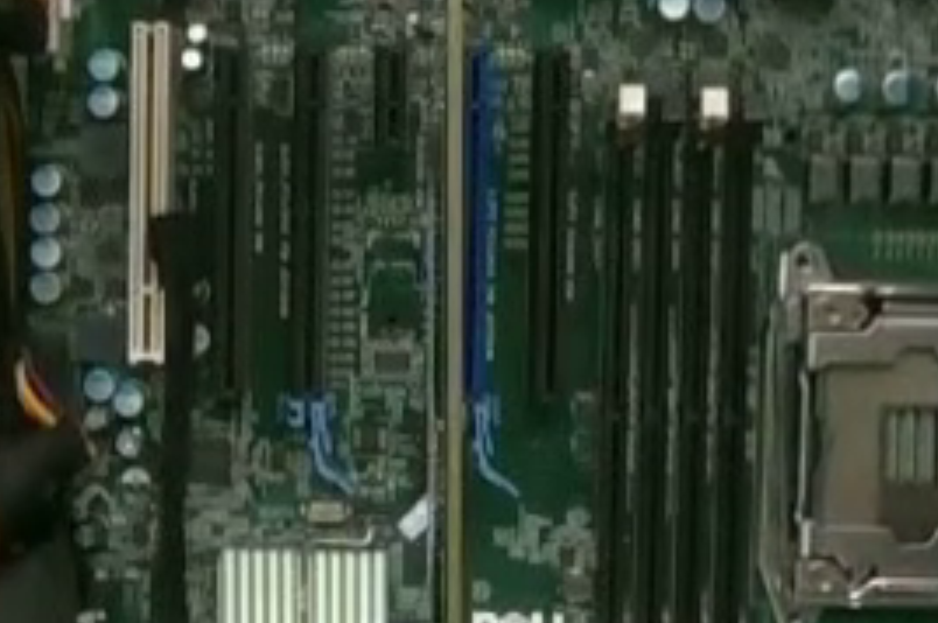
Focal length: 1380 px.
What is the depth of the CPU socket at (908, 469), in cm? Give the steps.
Physical size ≈ 8.4 cm
Edge pixels: (905, 606), (913, 284)
Size in the image = √((913 - 905)² + (606 - 284)²) = 322 px
Distance = focal length × physical size / size in the image = 1380 × 8.4 / 322 = 36.0 cm
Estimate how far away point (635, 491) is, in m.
0.359
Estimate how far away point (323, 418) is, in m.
0.350
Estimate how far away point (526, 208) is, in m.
0.360
